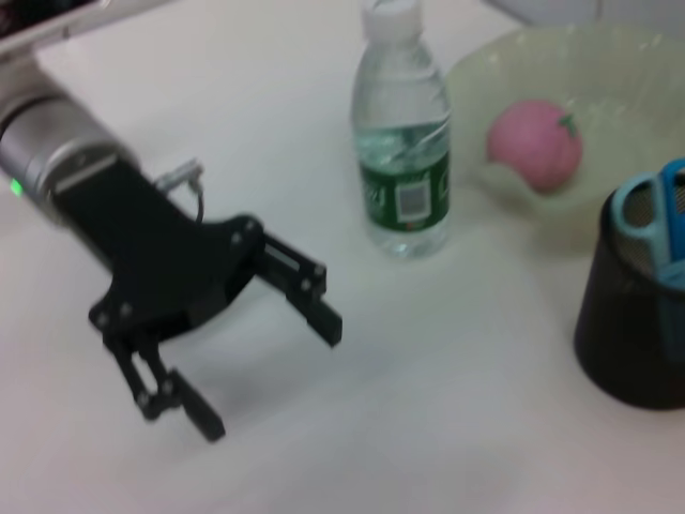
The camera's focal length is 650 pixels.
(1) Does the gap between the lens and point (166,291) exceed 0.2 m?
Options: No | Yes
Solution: Yes
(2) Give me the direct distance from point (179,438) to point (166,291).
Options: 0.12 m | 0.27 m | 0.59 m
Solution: 0.12 m
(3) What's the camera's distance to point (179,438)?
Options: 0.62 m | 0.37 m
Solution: 0.37 m
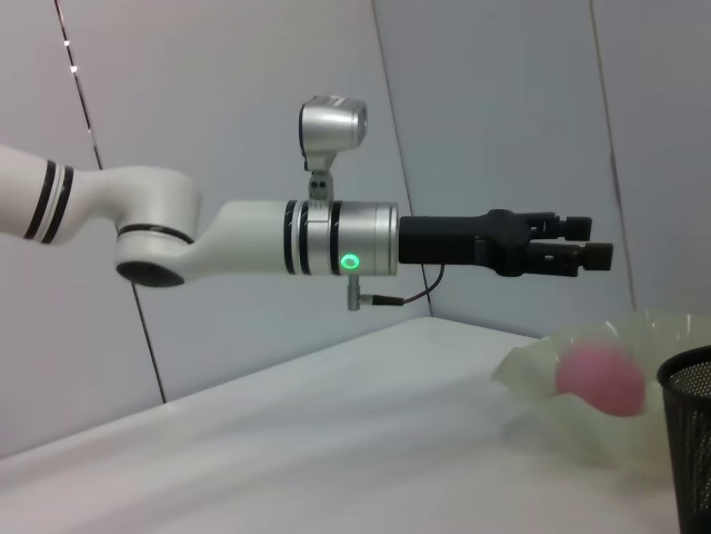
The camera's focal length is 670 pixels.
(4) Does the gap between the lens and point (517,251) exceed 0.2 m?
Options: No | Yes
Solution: Yes
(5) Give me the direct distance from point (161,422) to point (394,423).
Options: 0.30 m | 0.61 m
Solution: 0.30 m
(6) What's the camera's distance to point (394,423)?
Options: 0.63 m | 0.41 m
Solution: 0.63 m
